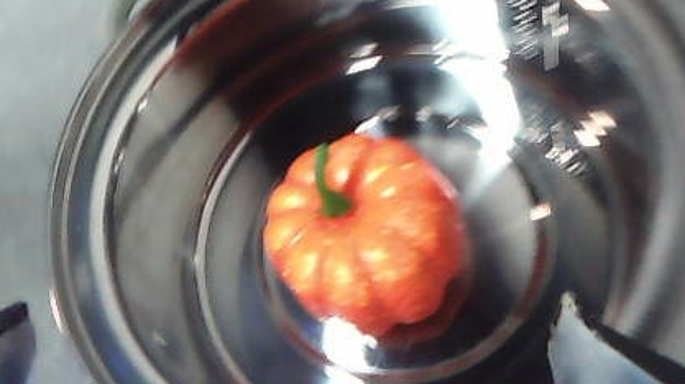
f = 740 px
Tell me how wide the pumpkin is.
8.1cm
